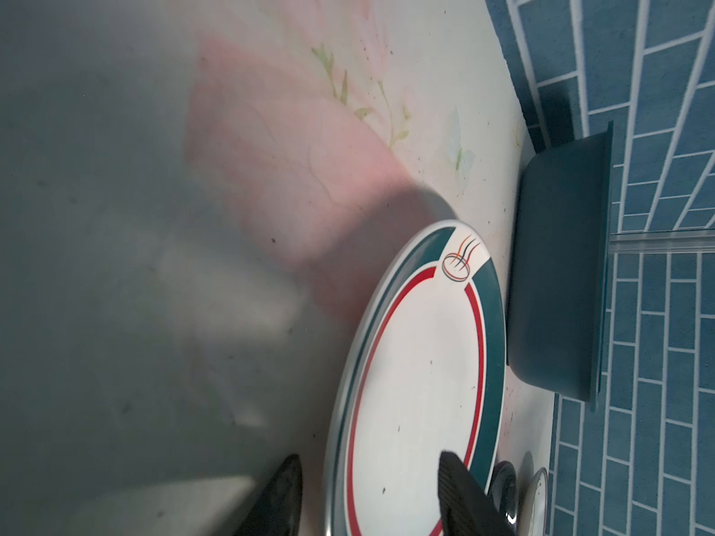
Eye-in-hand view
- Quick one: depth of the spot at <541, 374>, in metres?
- Measured from the camera, the spot at <541, 374> is 0.254 metres away.
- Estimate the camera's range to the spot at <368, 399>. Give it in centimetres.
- Looking through the camera, the spot at <368, 399> is about 11.5 centimetres away.
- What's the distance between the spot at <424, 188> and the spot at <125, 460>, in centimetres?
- The spot at <125, 460> lies at a distance from the spot at <424, 188> of about 15.1 centimetres.
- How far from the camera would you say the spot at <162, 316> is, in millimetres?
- The distance between the lens and the spot at <162, 316> is 68 millimetres.
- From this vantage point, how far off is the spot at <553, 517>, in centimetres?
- In this image, the depth of the spot at <553, 517> is roughly 59.9 centimetres.
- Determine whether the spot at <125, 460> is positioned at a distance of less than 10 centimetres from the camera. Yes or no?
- yes
